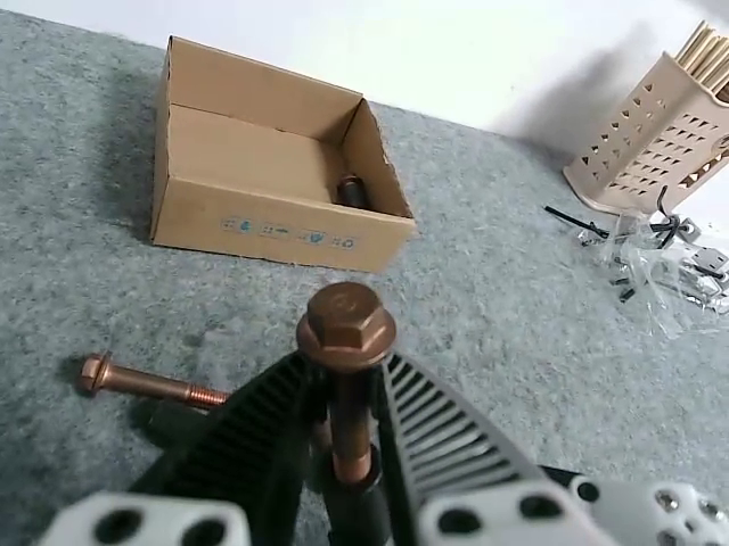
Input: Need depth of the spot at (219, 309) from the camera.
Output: about 28.1 centimeters
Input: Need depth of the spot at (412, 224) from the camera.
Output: about 32.2 centimeters
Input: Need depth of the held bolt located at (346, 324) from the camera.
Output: about 10.4 centimeters
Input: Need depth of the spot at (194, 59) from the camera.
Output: about 35.4 centimeters
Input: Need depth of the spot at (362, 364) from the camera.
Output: about 10.6 centimeters
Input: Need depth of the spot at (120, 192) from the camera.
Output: about 30.6 centimeters
